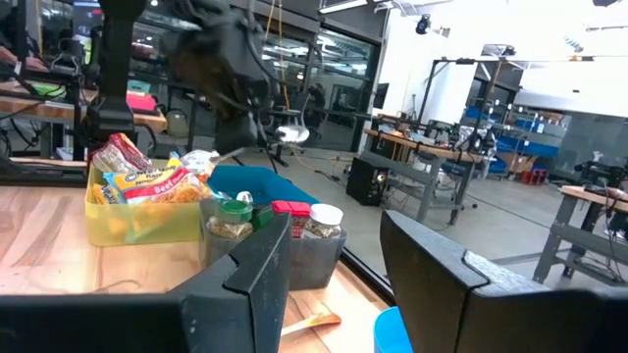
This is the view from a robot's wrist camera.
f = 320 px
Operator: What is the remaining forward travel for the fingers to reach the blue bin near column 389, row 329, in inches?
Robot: About 7 inches along the axis.
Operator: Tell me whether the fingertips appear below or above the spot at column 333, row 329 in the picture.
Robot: The fingertips appear above the spot at column 333, row 329 in the picture.
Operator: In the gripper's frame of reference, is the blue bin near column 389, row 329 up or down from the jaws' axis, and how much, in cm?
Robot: Move the gripper 22 centimeters down.
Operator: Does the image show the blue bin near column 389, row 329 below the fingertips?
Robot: Yes.
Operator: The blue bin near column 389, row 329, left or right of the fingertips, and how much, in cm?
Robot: Probably 7 centimeters to the right.
